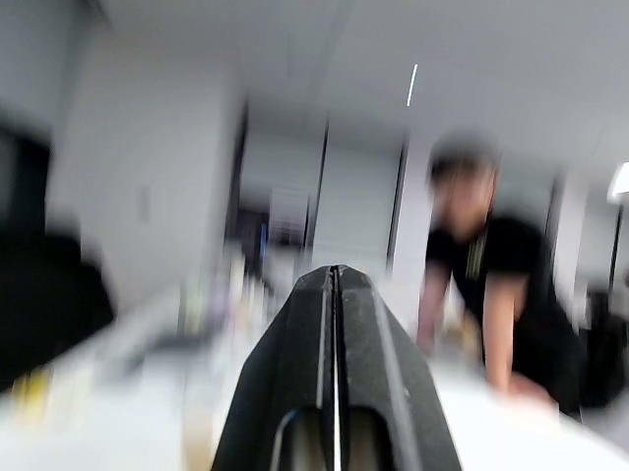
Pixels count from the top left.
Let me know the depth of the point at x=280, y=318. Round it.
0.07 m
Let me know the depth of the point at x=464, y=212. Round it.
0.92 m
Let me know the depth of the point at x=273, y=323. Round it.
0.07 m
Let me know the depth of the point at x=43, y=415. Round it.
0.49 m
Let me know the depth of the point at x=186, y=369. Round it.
0.72 m
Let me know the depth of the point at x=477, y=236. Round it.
0.95 m
